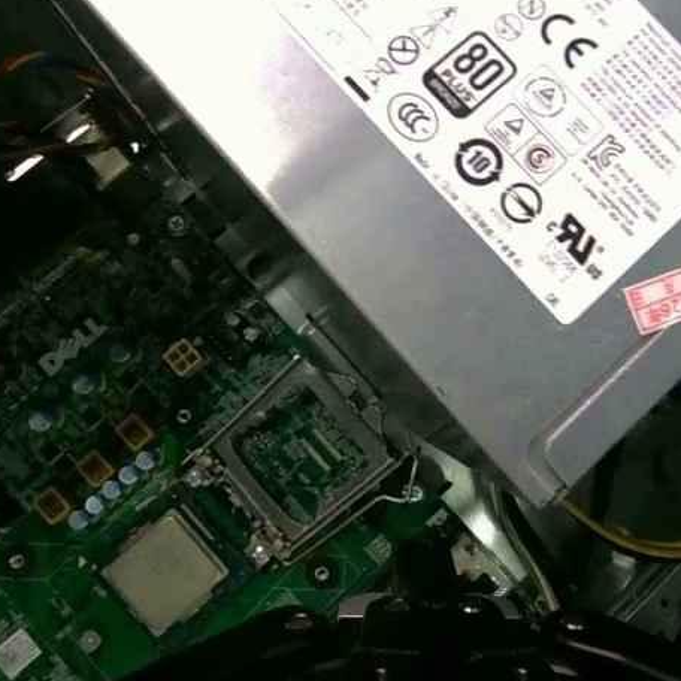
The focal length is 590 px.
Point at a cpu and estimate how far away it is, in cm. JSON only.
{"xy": [163, 569], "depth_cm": 20.3}
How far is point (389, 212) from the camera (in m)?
0.082
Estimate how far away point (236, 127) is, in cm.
8.2
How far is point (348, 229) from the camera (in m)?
0.081
